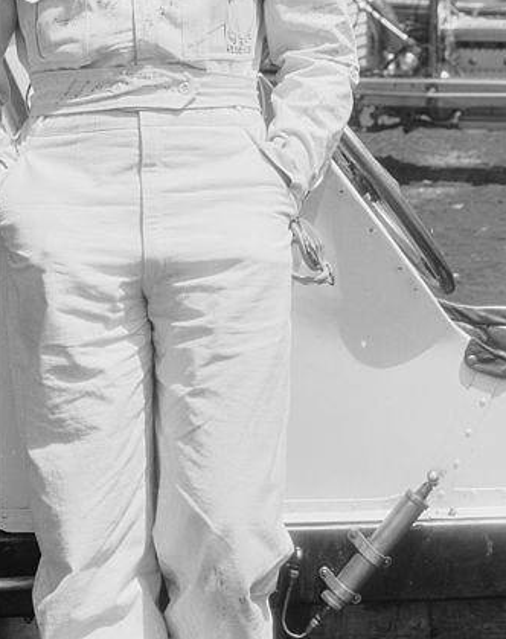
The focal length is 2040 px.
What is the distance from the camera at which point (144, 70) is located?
10.5ft

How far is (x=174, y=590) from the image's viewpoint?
3.20 m

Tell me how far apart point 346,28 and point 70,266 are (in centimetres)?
63

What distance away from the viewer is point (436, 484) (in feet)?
11.4

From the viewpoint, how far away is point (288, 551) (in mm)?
3214

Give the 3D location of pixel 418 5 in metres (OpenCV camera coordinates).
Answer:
(1.00, -1.91, 12.37)

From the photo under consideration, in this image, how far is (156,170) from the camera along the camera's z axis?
316cm

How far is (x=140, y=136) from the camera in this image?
10.4 ft

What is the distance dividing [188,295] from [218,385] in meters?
0.15

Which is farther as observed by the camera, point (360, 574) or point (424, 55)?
point (424, 55)

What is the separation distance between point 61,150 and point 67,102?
9cm

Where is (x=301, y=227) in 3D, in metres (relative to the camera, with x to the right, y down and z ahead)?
(0.08, -0.15, 3.28)

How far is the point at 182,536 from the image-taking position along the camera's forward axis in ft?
10.4

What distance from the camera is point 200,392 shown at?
10.3 ft

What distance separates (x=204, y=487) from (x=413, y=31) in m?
9.52

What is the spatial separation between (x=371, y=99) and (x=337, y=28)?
8.81 metres

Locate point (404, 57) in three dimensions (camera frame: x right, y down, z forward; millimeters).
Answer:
(927, -1603, 12466)

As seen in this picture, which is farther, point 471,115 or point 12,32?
point 471,115

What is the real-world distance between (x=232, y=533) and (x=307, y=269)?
1.61 feet

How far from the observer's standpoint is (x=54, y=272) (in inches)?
122
